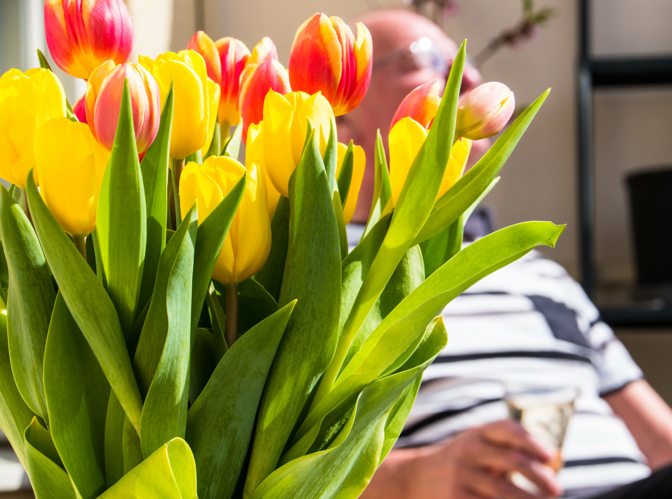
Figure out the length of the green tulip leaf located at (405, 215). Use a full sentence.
Measured end to end, the green tulip leaf located at (405, 215) is approximately 0.172 m.
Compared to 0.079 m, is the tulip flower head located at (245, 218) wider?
No.
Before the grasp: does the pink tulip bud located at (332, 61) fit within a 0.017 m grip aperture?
No.
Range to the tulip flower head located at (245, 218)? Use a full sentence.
The estimated depth of the tulip flower head located at (245, 218) from the camera is 0.402 m.
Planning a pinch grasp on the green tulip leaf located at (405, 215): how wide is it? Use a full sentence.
The estimated width of the green tulip leaf located at (405, 215) is 0.032 m.
